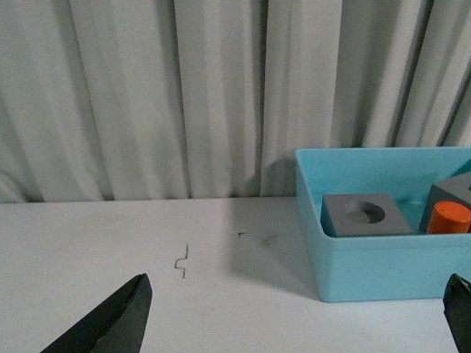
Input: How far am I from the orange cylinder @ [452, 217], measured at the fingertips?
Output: 16.3 in
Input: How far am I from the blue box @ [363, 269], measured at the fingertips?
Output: 12.6 in
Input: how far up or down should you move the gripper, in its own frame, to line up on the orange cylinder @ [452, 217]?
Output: 6.7 in down
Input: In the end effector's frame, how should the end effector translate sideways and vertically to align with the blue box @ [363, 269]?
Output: 4.3 in right, 7.6 in down
